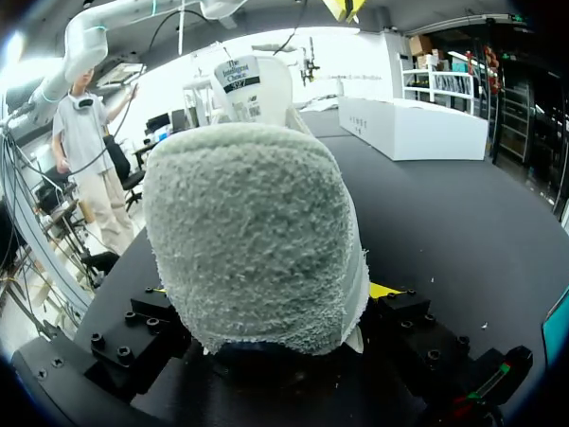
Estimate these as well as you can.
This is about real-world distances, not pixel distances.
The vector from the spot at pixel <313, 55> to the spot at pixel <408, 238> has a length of 165.7 cm.
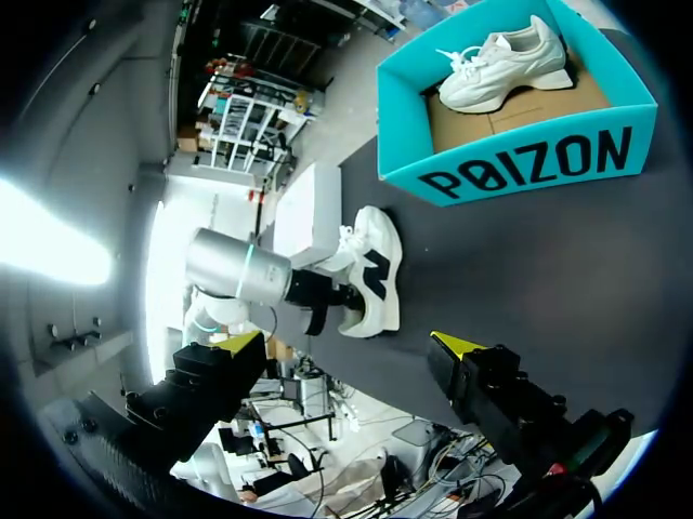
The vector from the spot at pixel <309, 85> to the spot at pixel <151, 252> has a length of 428.4 cm.
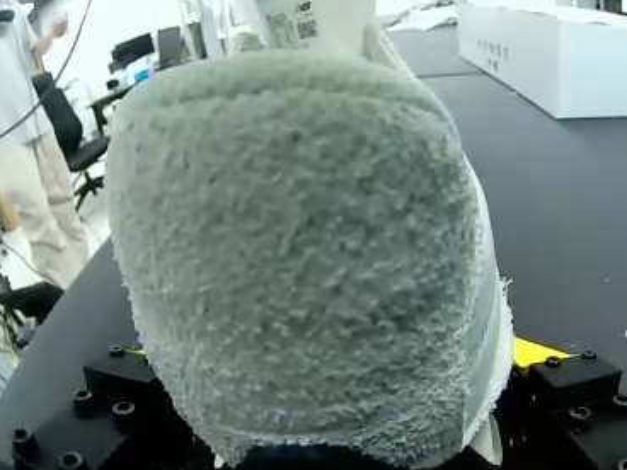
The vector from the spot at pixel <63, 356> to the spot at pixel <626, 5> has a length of 447.4 cm.
